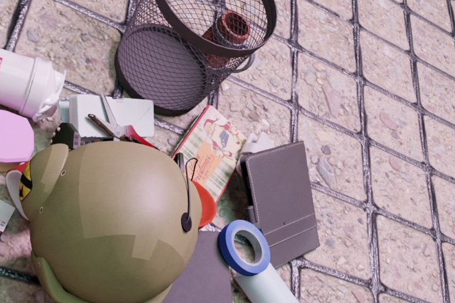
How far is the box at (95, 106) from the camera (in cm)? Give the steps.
Edges: (60, 117), (153, 117)
Actual span ≈ 15.2 cm
Apparent span = 153 - 60 = 93 px
Focal length ≈ 590 px
Distance from the camera = focal length × actual span / apparent span = 590 × 15.2 / 93 = 96.4 cm
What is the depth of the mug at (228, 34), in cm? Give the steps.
Edges: (244, 17), (207, 63)
Actual span ≈ 11.7 cm
Apparent span = √((244 - 207)² + (63 - 17)²) = 59 px
Distance from the camera = focal length × actual span / apparent span = 590 × 11.7 / 59 = 117.0 cm
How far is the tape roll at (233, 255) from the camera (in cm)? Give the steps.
Edges: (244, 220), (244, 275)
Actual span ≈ 8.9 cm
Apparent span = 275 - 220 = 55 px
Distance from the camera = focal length × actual span / apparent span = 590 × 8.9 / 55 = 95.5 cm
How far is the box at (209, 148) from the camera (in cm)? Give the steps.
Edges: (235, 126), (192, 178)
Actual span ≈ 12.2 cm
Apparent span = √((235 - 192)² + (178 - 126)²) = 67 px
Distance from the camera = focal length × actual span / apparent span = 590 × 12.2 / 67 = 107.4 cm
